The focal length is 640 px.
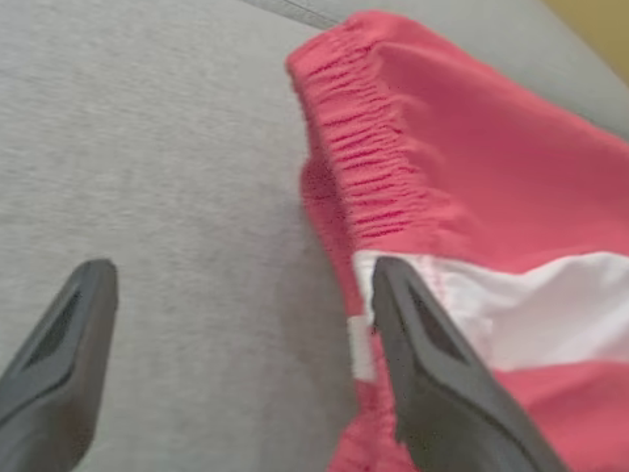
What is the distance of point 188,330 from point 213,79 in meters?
0.139

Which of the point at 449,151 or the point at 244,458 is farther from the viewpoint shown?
the point at 449,151

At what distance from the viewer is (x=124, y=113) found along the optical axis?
221 millimetres

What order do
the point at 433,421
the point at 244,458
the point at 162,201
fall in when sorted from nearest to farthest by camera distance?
the point at 433,421 → the point at 244,458 → the point at 162,201

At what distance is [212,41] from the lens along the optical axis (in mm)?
304

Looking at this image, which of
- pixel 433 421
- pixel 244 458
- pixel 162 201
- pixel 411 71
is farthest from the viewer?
pixel 162 201

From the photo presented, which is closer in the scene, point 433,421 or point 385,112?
point 433,421

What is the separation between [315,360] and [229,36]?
200mm

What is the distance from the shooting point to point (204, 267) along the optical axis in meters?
0.183

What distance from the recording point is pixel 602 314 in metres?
0.167

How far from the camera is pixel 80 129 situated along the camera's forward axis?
0.668 ft

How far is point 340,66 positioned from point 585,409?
3.87 inches

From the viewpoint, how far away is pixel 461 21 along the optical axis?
0.666 metres

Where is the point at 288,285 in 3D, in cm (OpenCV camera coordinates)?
(-0.8, 1.5, 19.3)

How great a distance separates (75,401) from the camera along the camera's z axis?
79 millimetres

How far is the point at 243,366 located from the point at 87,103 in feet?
0.369

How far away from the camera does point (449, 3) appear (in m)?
0.687

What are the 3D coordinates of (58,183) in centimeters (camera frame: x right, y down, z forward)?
(-7.5, -1.5, 18.2)

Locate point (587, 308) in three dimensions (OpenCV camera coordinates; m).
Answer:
(0.067, 0.018, 0.166)

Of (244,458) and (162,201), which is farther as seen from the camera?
(162,201)

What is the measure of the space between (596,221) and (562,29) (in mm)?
788

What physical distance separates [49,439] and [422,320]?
2.15 inches

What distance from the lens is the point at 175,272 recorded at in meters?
0.177
